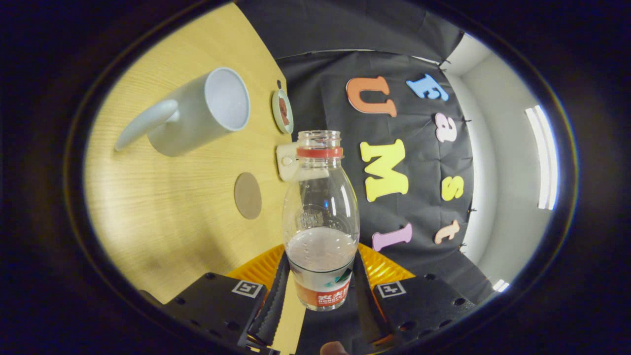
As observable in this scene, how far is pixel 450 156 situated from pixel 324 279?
4.254 ft

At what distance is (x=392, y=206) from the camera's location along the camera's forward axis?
0.881 meters

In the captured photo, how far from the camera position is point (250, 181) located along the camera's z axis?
31.7 cm

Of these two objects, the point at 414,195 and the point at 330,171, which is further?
the point at 414,195

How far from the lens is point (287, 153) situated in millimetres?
466

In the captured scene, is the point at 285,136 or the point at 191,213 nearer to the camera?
the point at 191,213

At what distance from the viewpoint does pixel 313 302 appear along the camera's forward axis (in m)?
0.112

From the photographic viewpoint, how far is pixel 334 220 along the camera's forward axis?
97 mm

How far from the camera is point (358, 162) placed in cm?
83.7

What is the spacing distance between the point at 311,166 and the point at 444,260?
1474mm

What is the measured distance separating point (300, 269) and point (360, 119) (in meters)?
0.894

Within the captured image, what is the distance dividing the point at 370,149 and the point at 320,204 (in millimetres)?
823

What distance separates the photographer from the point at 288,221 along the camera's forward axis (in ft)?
0.339

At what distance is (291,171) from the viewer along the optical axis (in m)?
0.481

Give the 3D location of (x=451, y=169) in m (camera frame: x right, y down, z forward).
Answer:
(0.980, -0.117, 0.912)

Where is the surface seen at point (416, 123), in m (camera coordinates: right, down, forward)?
(0.629, -0.450, 0.854)

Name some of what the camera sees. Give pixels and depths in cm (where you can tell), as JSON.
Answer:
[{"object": "pale wooden desk", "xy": [162, 212]}, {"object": "bottle", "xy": [320, 217], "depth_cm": 9.6}, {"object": "cup", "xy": [197, 113], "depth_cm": 9.3}, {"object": "long bright strip light", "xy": [542, 158]}, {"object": "plain white room wall", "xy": [508, 197]}, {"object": "round coaster", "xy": [247, 195], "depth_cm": 29.7}]

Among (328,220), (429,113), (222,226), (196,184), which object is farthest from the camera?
(429,113)
